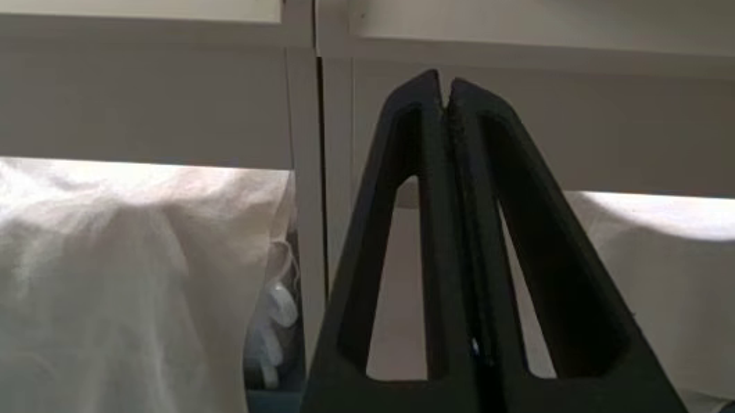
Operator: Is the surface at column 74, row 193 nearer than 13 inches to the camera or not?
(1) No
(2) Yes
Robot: (1) No
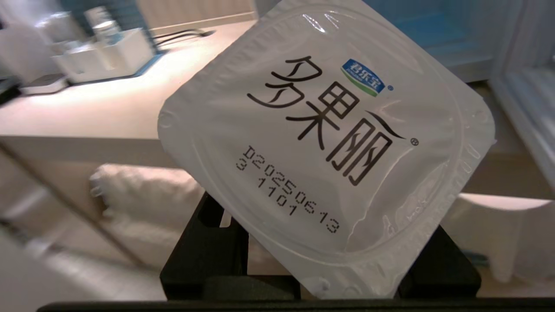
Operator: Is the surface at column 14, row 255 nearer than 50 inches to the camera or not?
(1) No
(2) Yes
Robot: (1) No
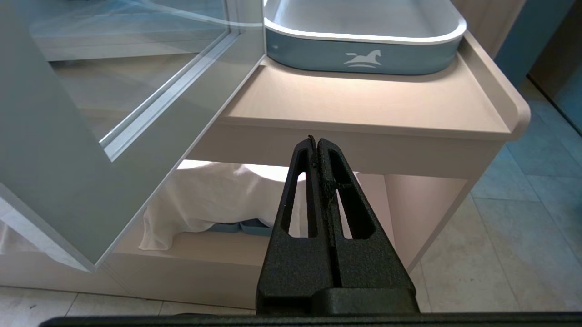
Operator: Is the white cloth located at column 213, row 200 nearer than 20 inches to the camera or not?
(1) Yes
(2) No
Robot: (2) No
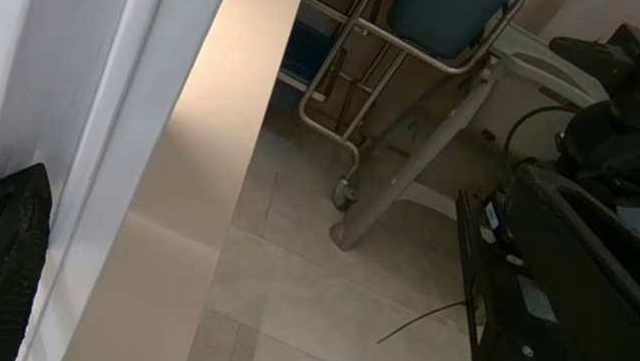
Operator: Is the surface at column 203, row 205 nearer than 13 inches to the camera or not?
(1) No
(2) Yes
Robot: (1) No
